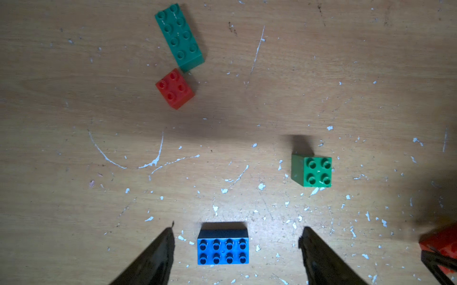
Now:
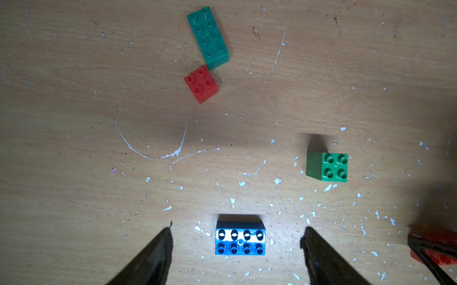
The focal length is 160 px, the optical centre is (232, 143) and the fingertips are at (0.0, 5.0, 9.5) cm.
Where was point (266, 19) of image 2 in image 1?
[243, 13]
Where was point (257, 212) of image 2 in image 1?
[241, 219]
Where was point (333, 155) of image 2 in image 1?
[315, 160]
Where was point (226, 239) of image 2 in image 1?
[207, 249]
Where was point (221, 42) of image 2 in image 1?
[193, 42]
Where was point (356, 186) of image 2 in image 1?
[345, 188]
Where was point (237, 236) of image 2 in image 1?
[219, 245]
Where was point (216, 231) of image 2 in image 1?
[198, 241]
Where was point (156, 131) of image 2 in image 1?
[133, 141]
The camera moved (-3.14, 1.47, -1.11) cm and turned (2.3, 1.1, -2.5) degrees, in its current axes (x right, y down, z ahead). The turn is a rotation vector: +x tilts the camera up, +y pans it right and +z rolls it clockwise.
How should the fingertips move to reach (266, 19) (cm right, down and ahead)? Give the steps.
Match in image 1: (243, 13)
Lens distortion: small
With the camera's turn undone = (243, 13) rotated by (-2.3, -1.1, 2.5) degrees = (245, 24)
Disparity in x = 245 - 266 = -21 px
Pixels from centre = 245 - 232 = 13 px
Depth = (focal length * move right - pixels from centre * move ahead) / disparity = (160 * (-3.14) - 13 * (-1.11)) / (-21) = (-502.4 - (-14.43)) / (-21) = -487.97 / (-21) = 23.2 cm
Right of the camera ~ 4.9 cm
Down from the camera ~ -16.9 cm
Offset = (right, down, depth) - fingertips = (4.9, -16.9, 23.2) - (0.0, 5.0, 9.5) = (4.9, -21.9, 13.7) cm
Between the fingers? no
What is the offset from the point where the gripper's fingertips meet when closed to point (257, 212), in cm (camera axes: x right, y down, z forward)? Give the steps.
Match in image 1: (241, 219)
Lens distortion: small
With the camera's turn undone = (241, 219) rotated by (-2.3, -1.1, 2.5) degrees = (235, 227)
Disparity in x = 235 - 257 = -22 px
Pixels from centre = 235 - 232 = 3 px
Depth = (focal length * move right - pixels from centre * move ahead) / disparity = (160 * (-3.14) - 3 * (-1.11)) / (-22) = (-502.4 - (-3.33)) / (-22) = -499.07 / (-22) = 22.7 cm
Right of the camera ~ 3.5 cm
Down from the camera ~ 9.1 cm
Offset = (right, down, depth) - fingertips = (3.5, 9.1, 22.7) - (0.0, 5.0, 9.5) = (3.5, 4.1, 13.2) cm
Between the fingers? no
